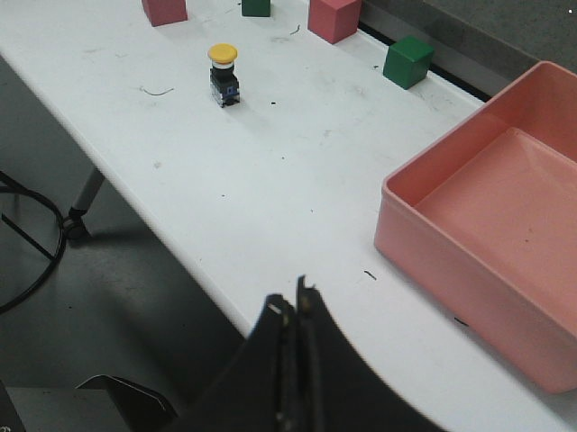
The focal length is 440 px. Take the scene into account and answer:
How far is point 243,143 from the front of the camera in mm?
581

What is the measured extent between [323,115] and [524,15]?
0.308 meters

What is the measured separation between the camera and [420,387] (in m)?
0.405

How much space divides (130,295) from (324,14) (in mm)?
911

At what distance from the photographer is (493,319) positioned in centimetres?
39.9

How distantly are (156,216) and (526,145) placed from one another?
480 mm

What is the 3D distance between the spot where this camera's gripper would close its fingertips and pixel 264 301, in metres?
0.337

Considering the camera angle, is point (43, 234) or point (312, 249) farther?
point (43, 234)

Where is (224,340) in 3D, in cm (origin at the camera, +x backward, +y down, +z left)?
(-117.1, 35.6, 16.0)

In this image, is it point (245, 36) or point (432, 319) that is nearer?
point (432, 319)

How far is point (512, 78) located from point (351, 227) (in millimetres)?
308

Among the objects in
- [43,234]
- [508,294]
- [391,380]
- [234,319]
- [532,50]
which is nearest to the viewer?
[508,294]

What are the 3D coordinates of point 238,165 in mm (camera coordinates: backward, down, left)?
(-558, -51, 59)

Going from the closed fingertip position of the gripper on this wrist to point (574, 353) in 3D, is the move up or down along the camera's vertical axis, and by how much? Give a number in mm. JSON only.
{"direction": "down", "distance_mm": 82}

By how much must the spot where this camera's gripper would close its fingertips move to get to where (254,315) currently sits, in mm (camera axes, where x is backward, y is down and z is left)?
(-322, 77, 34)

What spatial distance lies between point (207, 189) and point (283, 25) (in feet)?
1.211

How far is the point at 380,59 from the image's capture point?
0.702m

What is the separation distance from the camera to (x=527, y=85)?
542 millimetres

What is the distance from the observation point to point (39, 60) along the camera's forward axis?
0.661 metres

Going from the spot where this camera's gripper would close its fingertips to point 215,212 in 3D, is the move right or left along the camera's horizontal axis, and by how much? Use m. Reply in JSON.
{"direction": "left", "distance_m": 0.083}

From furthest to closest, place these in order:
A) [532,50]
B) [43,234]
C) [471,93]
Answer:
[43,234] > [471,93] > [532,50]

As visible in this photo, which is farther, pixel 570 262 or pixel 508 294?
pixel 570 262

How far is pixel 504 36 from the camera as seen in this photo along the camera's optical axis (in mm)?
583

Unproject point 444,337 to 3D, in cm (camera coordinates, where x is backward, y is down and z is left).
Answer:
(-43.4, 12.9, -15.5)

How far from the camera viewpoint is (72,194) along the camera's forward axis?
141.8cm

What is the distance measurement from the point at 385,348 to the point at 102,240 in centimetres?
111.5

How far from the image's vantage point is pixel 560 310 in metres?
0.453
